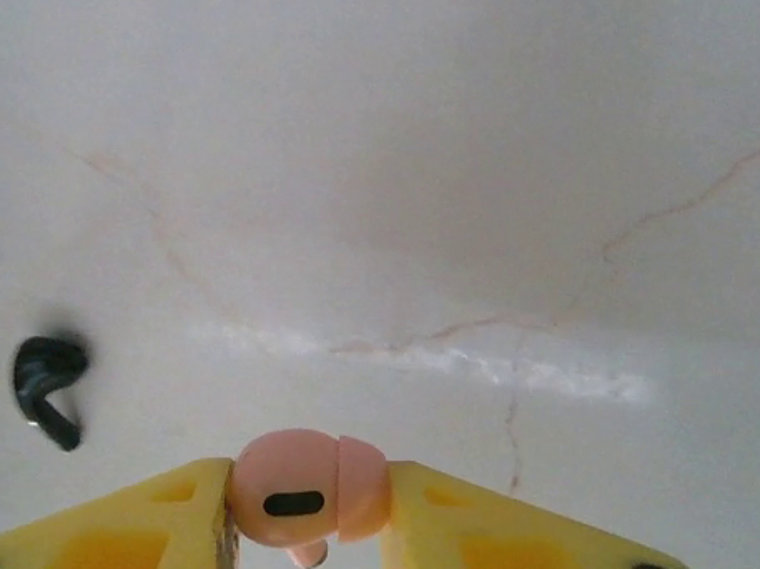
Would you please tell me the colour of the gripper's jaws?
Yellow
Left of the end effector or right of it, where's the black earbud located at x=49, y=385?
Left
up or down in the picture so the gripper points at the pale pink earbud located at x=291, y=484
Up
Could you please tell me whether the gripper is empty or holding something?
Holding something
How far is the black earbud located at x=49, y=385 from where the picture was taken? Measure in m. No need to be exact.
Approximately 0.15 meters
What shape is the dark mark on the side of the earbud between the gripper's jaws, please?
A rounded, elongated oval
